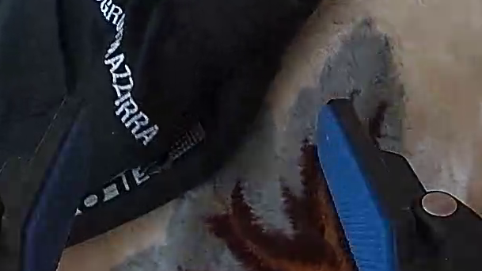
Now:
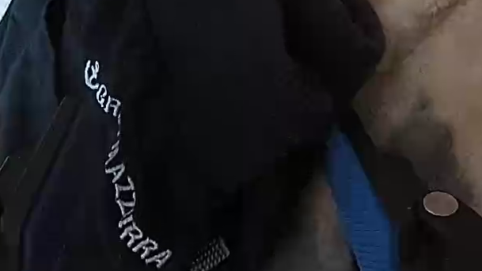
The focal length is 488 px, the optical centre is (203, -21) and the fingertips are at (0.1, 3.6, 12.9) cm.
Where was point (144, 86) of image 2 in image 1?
out of view
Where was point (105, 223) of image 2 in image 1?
[100, 115]
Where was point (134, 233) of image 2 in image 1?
[130, 108]
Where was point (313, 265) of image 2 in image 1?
[270, 156]
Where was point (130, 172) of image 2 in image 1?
[128, 61]
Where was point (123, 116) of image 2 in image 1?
[124, 19]
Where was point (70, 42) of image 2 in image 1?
out of view
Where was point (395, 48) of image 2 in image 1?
out of view
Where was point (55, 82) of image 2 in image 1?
[56, 4]
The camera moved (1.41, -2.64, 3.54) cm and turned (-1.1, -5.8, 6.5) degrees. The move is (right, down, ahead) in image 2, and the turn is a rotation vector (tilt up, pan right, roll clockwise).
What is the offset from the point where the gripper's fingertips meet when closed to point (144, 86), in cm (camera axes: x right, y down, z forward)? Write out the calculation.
Match in image 1: out of view, so can't triangulate
Depth by eye ≈ 12.9 cm
Right of the camera = (x − centre x) × depth / focal length = (144 − 203) × 12.9 / 488 = -1.6 cm
Down from the camera = (y − centre y) × depth / focal length = (86 − (-21)) × 12.9 / 488 = 2.8 cm
From the fingertips = (right, down, depth) − fingertips = (-1.6, 2.8, 12.9) − (0.1, 3.6, 12.9) = (-1.7, -0.8, 0.0) cm
If I closed now, would that point be between the fingertips? yes
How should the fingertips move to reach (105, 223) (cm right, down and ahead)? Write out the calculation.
Match in image 1: (100, 115)
Lens distortion: too large to triangulate
Depth by eye ≈ 11.6 cm
Right of the camera ≈ -2.6 cm
Down from the camera ≈ 6.5 cm
From the fingertips = (right, down, depth) − fingertips = (-2.6, 6.5, 11.6) − (0.1, 3.6, 12.9) = (-2.7, 2.9, -1.3) cm
If I closed now, would that point be between the fingertips? no
